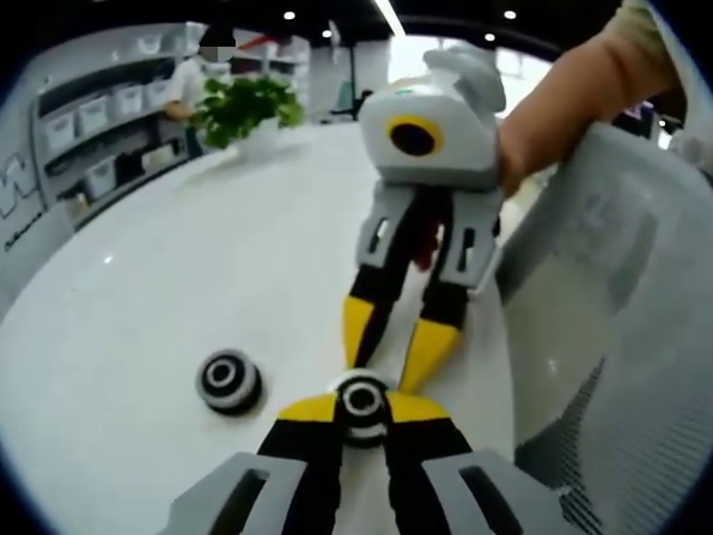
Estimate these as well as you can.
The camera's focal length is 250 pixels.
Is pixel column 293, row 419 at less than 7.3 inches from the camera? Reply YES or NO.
YES
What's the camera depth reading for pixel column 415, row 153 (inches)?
5
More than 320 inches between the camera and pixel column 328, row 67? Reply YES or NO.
NO
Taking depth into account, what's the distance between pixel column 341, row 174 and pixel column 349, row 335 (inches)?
16
